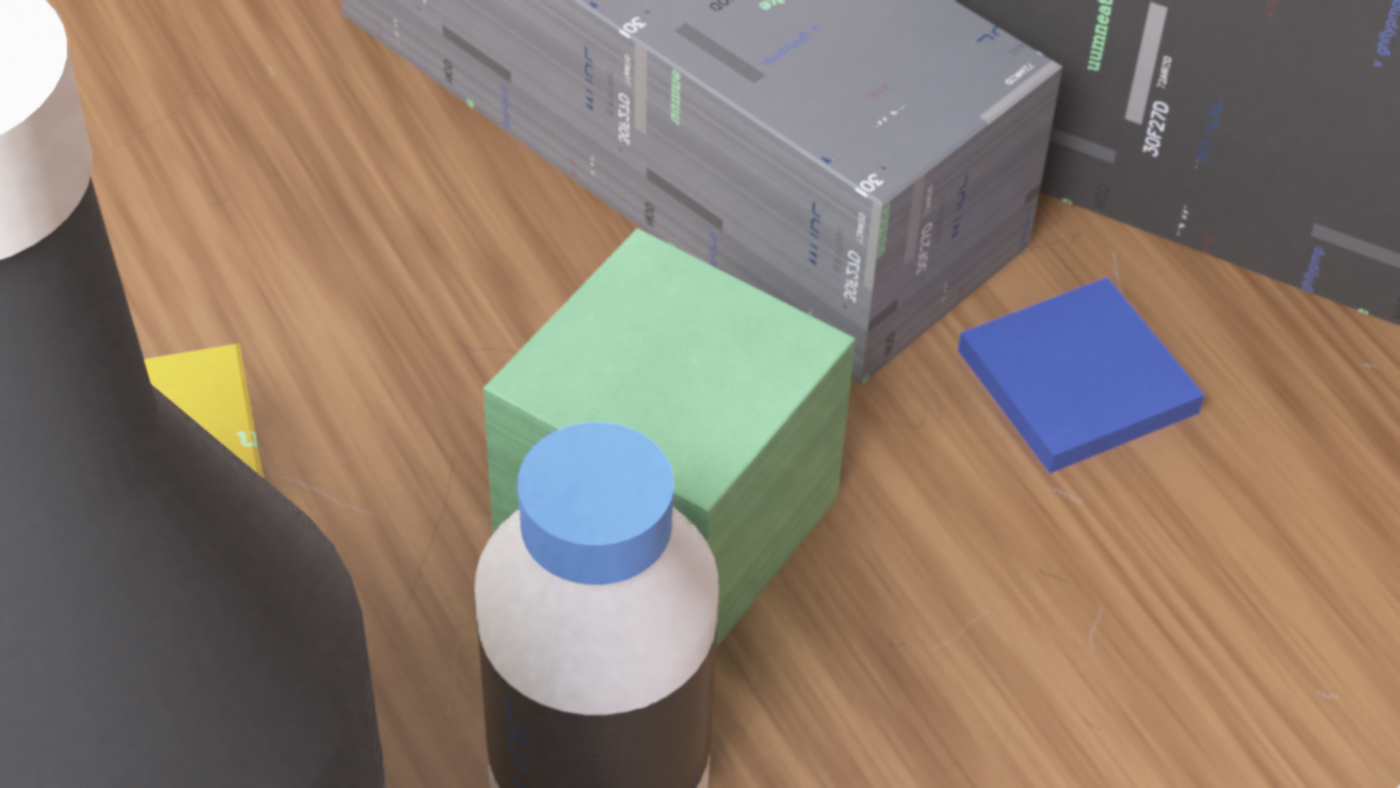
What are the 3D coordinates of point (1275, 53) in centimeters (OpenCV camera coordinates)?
(14.2, -8.4, 60.6)

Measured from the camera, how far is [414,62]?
0.703 metres

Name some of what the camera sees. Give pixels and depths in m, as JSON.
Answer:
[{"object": "bottle", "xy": [597, 622], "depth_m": 0.477}, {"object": "block", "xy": [693, 394], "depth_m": 0.549}]

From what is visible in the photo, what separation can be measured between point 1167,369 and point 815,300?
9.2cm

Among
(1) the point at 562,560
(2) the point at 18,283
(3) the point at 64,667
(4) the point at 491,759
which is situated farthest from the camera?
(4) the point at 491,759

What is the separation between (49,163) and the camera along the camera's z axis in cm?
26.5

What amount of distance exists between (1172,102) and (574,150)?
0.525 feet

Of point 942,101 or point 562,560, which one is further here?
point 942,101

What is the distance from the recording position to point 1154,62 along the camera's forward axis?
0.626 m

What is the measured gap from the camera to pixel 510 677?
1.615ft

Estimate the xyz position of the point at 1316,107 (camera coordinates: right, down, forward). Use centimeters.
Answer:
(15.4, -7.1, 61.2)

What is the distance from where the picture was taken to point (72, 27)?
0.712m

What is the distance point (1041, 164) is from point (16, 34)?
1.337 feet

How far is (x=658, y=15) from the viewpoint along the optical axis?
62.1 centimetres

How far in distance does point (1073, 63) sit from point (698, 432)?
0.167 m

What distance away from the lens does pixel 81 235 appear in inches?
10.94

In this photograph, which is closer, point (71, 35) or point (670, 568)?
point (670, 568)

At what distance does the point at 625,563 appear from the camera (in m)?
0.470
